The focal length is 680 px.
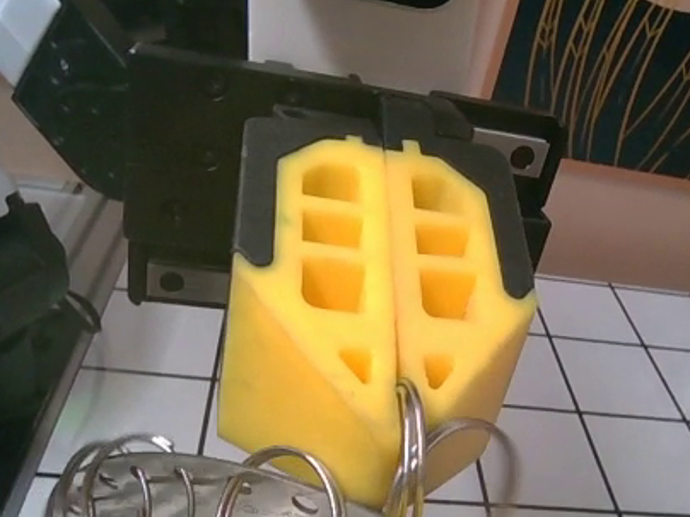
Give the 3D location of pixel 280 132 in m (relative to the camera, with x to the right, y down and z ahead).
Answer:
(-0.011, -0.023, 0.125)

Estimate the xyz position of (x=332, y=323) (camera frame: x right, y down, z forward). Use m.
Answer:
(-0.002, 0.010, 0.098)

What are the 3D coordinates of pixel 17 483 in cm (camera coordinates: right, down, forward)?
(-20.3, 14.0, 41.6)

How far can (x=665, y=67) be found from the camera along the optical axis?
2.182ft

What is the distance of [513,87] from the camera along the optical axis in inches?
26.53

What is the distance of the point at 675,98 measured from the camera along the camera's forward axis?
2.236ft

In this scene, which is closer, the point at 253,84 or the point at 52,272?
the point at 253,84

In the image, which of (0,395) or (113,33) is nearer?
(113,33)

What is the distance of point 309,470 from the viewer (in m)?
0.10

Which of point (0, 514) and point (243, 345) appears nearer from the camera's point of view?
point (243, 345)

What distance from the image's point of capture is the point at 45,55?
242 mm

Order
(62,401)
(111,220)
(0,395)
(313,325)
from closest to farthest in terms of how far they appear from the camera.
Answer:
(313,325) → (0,395) → (62,401) → (111,220)

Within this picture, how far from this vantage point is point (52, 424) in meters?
0.46

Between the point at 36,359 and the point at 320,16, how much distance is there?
1.374 feet

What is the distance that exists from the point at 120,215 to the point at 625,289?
1.762 ft

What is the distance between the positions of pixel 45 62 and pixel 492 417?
0.684 feet

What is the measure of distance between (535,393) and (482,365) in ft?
1.61

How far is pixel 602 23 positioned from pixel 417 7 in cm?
57.5

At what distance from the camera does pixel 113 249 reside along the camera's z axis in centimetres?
63.7

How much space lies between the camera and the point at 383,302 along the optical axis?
0.334ft

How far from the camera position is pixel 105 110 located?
240 mm

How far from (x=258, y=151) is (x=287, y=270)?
0.091 ft

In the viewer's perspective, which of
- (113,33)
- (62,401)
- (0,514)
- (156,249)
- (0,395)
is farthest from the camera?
(62,401)
